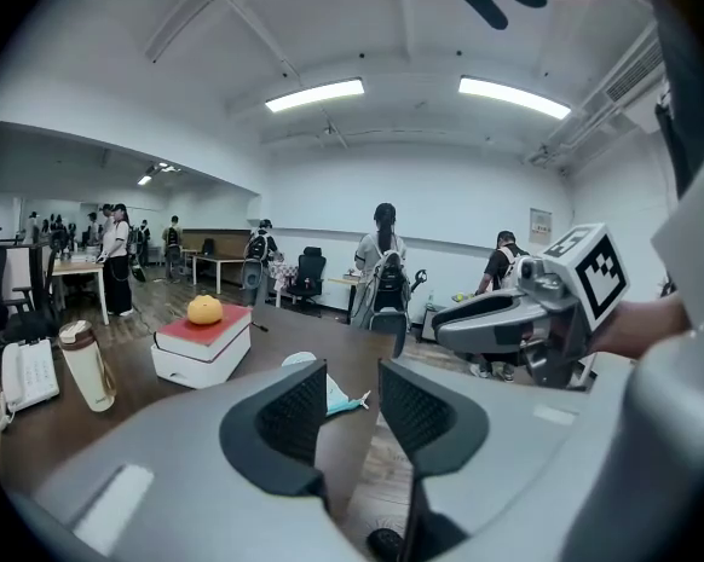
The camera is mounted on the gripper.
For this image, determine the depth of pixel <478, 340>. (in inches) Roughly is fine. About 5in.
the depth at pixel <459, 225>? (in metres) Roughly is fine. About 2.59m.
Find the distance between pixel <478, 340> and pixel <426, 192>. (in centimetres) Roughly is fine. About 313cm.
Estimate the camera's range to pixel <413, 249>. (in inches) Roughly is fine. About 113in.
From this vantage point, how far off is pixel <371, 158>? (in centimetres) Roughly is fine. About 280cm.
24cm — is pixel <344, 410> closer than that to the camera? No.
